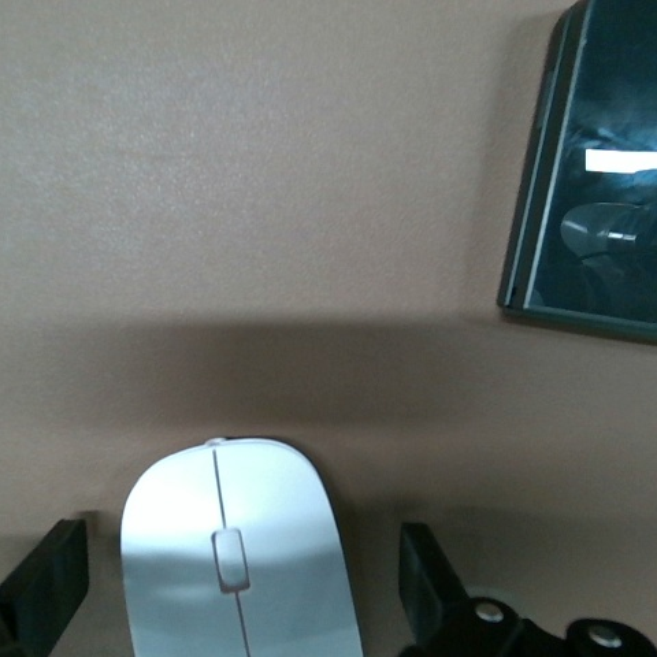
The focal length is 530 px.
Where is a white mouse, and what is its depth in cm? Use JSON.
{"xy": [236, 571], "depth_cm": 14.2}
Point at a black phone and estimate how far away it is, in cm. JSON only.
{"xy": [609, 249], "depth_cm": 13.7}
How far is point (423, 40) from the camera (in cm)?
14.4
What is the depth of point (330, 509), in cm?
14.6
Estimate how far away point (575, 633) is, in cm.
9.7
